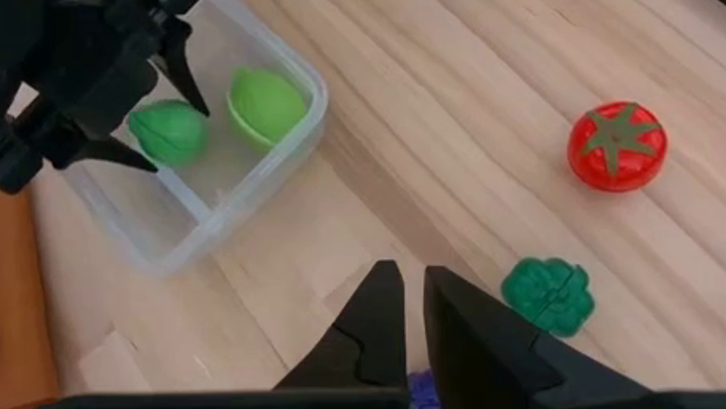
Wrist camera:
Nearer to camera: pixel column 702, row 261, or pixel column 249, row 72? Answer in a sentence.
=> Pixel column 702, row 261 is the nearer one.
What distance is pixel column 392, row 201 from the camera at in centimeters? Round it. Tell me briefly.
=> Estimated at 37 centimetres.
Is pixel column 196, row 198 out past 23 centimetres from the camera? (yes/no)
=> Yes.
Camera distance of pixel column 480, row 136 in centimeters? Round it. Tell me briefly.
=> 36 centimetres from the camera.
